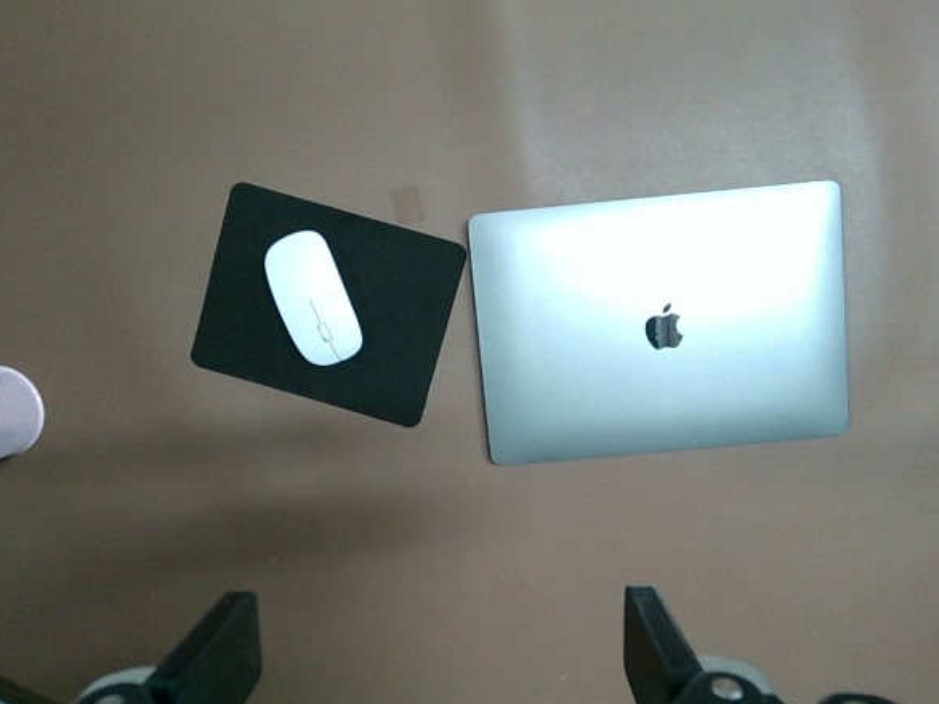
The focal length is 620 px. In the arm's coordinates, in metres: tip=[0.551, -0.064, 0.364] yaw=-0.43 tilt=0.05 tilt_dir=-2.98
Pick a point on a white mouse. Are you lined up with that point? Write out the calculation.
White mouse: pixel (313, 303)
Spot straight below the gripper: (491, 390)
Gap right in the image ≈ -0.143 m
Gap up in the image ≈ 0.076 m
Image right, in the arm's axes = (cos(yaw), sin(yaw)) = (cos(-0.43), sin(-0.43)) = (0.909, -0.417)
Image up, in the arm's axes = (-sin(yaw), cos(yaw)) = (0.417, 0.909)
Move = gap right × image right + gap up × image up = -0.143 × (0.909, -0.417) + 0.076 × (0.417, 0.909) = (-0.098, 0.129) m
New position = tip + move = (0.551, -0.064) + (-0.098, 0.129) = (0.453, 0.065) m
Length of the move = √((-0.098)² + 0.129²) = 0.162 m
Lined up (within 0.02 m)? 0.162 ≥ 0.02, so no
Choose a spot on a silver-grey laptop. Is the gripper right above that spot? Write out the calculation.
Silver-grey laptop: pixel (677, 321)
Spot straight below the gripper: (491, 390)
Gap right in the image ≈ 0.155 m
Gap up in the image ≈ 0.055 m
Image right, in the arm's axes = (cos(yaw), sin(yaw)) = (cos(-0.43), sin(-0.43)) = (0.909, -0.417)
Image up, in the arm's axes = (-sin(yaw), cos(yaw)) = (0.417, 0.909)
Move = gap right × image right + gap up × image up = 0.155 × (0.909, -0.417) + 0.055 × (0.417, 0.909) = (0.164, -0.015) m
New position = tip + move = (0.551, -0.064) + (0.164, -0.015) = (0.715, -0.079) m
Length of the move = √(0.164² + (-0.015)²) = 0.165 m
Lined up (within 0.02 m)? 0.165 ≥ 0.02, so no
